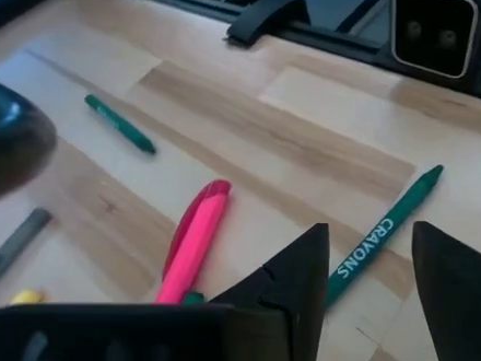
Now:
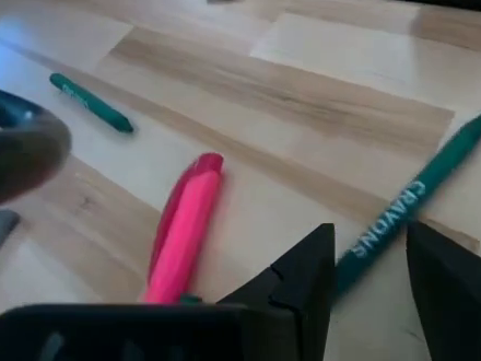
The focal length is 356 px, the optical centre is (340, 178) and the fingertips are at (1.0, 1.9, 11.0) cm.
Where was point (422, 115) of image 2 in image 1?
[391, 166]
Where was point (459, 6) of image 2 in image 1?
[430, 81]
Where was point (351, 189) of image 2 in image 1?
[334, 222]
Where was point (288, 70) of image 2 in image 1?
[288, 116]
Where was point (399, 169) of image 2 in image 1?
[371, 209]
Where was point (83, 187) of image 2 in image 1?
[108, 195]
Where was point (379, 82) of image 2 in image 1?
[361, 135]
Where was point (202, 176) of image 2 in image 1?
[213, 198]
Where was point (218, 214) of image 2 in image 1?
[223, 230]
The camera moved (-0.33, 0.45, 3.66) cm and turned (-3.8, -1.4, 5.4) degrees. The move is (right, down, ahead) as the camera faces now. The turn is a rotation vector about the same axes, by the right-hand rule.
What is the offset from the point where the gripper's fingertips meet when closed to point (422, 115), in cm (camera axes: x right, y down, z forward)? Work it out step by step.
Match in image 1: (391, 166)
Lens distortion: small
Corrected for the turn = (391, 166) rotated by (3.8, 1.4, -5.4) degrees = (398, 137)
Shift in x = 398 - 422 = -24 px
Pixels from centre = 398 - 340 = 58 px
Depth = (focal length * move right - pixels from centre * move ahead) / shift = (356 * (-0.33) - 58 * 3.66) / (-24) = (-117.48 - 212.28) / (-24) = -329.76 / (-24) = 13.7 cm
Right of the camera = (x - centre x) * depth / focal length = (422 - 340) * 13.7 / 356 = 3.2 cm
Down from the camera = (y - centre y) * depth / focal length = (115 - 178) * 13.7 / 356 = -2.4 cm
From the fingertips = (right, down, depth) - fingertips = (3.2, -2.4, 13.7) - (1.0, 1.9, 11.0) = (2.2, -4.3, 2.7) cm
Between the fingers? no
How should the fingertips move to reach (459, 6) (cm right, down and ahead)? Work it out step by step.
Match in image 1: (430, 81)
Lens distortion: small
Corrected for the turn = (430, 81) rotated by (3.8, 1.4, -5.4) degrees = (430, 46)
Shift in y = 46 - 6 = 40 px
Pixels from centre = 46 - 178 = -132 px
Depth = (focal length * move down - pixels from centre * move ahead) / shift = (356 * 0.45 - (-132) * 3.66) / 40 = (160.2 - (-483.12)) / 40 = 643.32 / 40 = 16.1 cm
Right of the camera ~ 5.5 cm
Down from the camera ~ -7.9 cm
From the fingertips = (right, down, depth) - fingertips = (5.5, -7.9, 16.1) - (1.0, 1.9, 11.0) = (4.5, -9.8, 5.1) cm
Between the fingers? no
